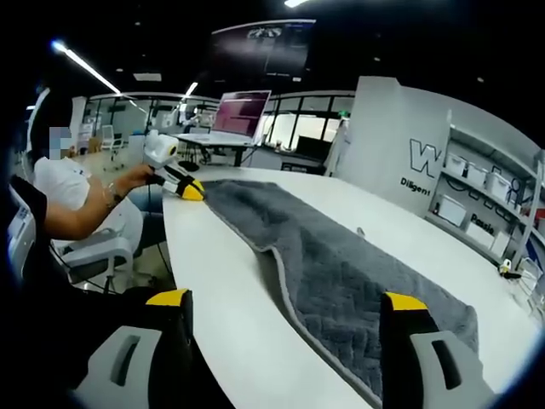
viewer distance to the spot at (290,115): 179.4in
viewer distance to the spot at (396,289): 8.7in
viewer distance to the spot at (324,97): 146.2in
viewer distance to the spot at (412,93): 72.6in
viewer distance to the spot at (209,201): 14.7in
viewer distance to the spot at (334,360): 4.5in
